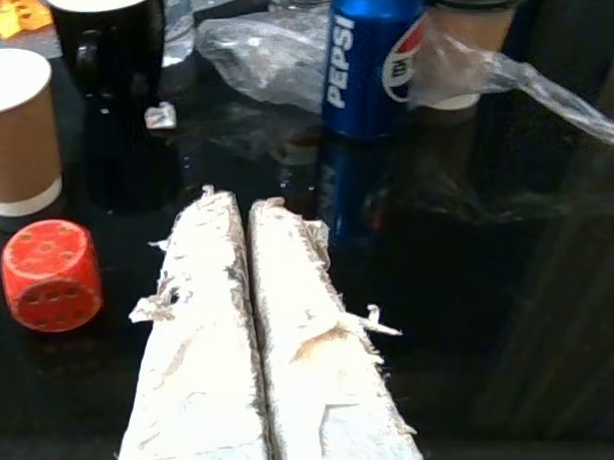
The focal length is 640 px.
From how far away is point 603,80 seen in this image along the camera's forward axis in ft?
1.957

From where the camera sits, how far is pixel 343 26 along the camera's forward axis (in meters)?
0.462

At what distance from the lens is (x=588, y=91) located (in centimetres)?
58.3

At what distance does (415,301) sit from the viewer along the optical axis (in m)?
0.401

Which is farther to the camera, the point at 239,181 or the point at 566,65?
the point at 566,65

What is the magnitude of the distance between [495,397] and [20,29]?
1.821ft

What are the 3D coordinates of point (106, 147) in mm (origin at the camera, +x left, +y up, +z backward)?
(161, 66, -496)

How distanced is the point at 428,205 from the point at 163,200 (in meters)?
0.185

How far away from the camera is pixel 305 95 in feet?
1.764

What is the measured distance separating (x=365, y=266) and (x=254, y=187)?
105 millimetres

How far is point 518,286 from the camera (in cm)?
41.7

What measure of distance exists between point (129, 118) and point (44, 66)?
4.53 inches

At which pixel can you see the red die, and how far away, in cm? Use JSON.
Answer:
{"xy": [52, 275], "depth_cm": 32.8}

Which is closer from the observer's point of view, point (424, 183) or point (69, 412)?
point (69, 412)

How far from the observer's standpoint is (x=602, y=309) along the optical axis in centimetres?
40.9

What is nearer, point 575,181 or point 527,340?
point 527,340

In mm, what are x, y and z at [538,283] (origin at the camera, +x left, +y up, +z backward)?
(-137, -33, -420)

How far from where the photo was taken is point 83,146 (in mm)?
497
